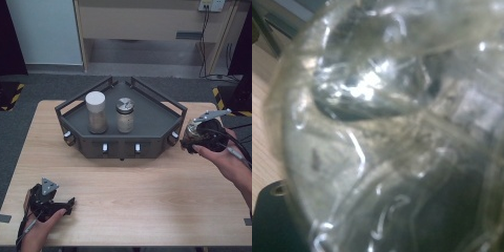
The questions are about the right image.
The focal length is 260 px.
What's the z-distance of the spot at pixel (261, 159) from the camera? approximately 31.1 cm
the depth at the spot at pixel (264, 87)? approximately 35.0 cm
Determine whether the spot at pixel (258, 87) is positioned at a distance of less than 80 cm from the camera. yes
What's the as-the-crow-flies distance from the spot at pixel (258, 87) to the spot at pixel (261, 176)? approximately 11.5 cm
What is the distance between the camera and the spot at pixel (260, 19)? approximately 27.2 cm
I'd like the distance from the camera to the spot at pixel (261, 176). approximately 30.3 cm
